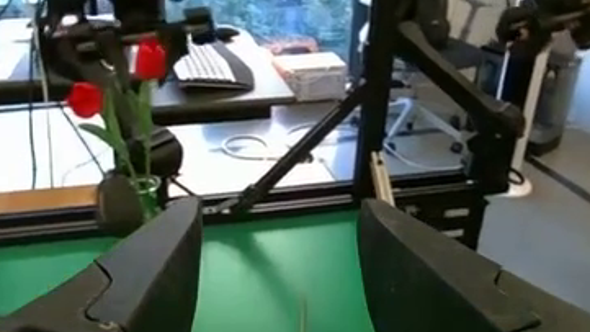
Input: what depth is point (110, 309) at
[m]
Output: Approximately 0.061 m.
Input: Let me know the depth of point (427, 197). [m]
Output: 0.979 m or so.
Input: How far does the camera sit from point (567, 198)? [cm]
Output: Roughly 281.0 cm from the viewpoint.
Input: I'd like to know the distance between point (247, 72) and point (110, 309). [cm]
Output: Close to 130.3 cm.
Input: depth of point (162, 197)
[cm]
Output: Estimated at 81.9 cm.
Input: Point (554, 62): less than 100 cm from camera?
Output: No
